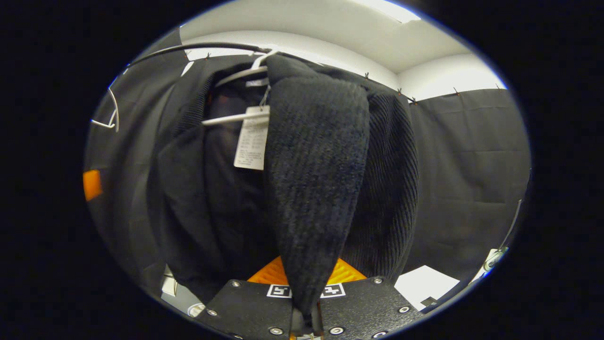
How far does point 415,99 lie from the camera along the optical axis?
91.9 centimetres

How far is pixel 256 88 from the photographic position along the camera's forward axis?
0.182 metres

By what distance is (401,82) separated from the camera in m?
1.424

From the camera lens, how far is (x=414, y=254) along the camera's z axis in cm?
74.5

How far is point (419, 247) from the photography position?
2.413ft

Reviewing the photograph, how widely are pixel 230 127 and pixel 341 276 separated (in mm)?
217

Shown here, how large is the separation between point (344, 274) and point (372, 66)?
7.437 feet

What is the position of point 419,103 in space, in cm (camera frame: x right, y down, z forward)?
(100.9, -69.1, 87.0)

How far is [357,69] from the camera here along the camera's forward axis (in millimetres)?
1254

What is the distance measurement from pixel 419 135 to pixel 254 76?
1236 millimetres

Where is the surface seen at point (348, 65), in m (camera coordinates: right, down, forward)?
(0.496, -1.354, 1.201)

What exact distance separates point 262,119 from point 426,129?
1.256 m

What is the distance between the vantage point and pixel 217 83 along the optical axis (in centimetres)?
18.4

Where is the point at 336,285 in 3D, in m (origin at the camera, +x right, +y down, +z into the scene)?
(0.020, 0.076, 0.065)

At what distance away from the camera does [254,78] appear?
18.1cm

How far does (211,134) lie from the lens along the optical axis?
17.8 cm

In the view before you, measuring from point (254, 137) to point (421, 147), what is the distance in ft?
3.993

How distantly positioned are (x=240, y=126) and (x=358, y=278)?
0.218 m
